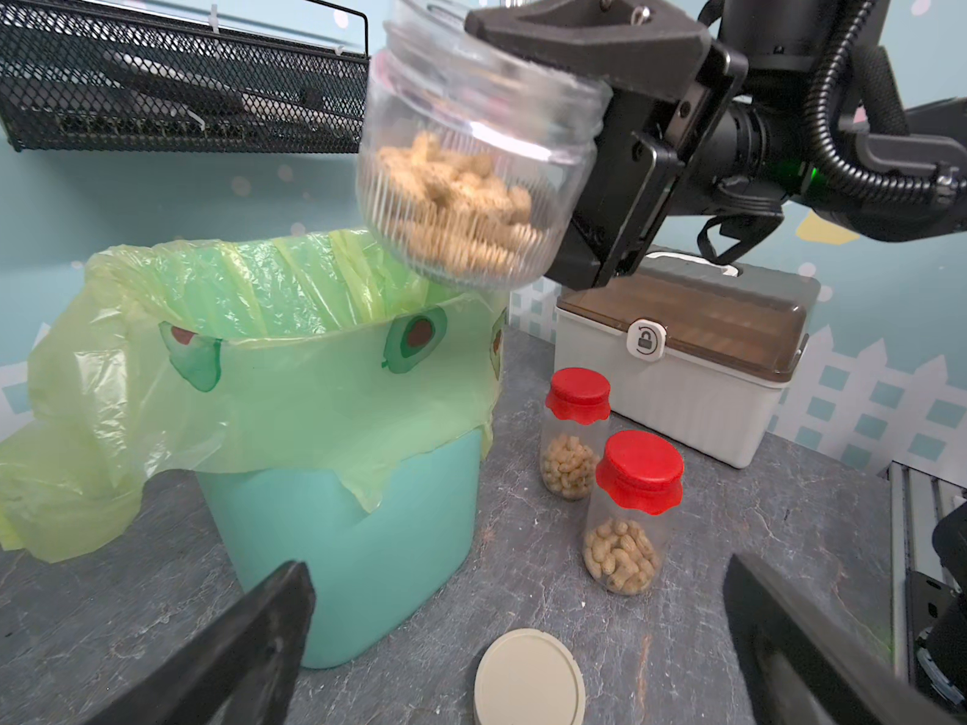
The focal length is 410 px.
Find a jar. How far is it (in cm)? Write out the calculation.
Location: (637, 494)
Edges: (617, 592), (649, 432)
Size in pixels = sqrt((649 - 617)**2 + (592 - 432)**2) = 163 px
Real size ~ 13.7 cm
Depth = focal length * real size / size in pixels = 410 * 13.7 / 163 = 34.5 cm
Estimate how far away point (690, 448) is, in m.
0.567
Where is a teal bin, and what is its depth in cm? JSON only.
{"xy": [380, 558], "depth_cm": 27.9}
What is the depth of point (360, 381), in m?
0.213
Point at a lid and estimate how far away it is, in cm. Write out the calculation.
Location: (530, 690)
Edges: (475, 680), (582, 680)
Size in pixels = 582 - 475 = 107 px
Real size ~ 7.7 cm
Depth = focal length * real size / size in pixels = 410 * 7.7 / 107 = 29.5 cm
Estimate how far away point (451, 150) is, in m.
0.127
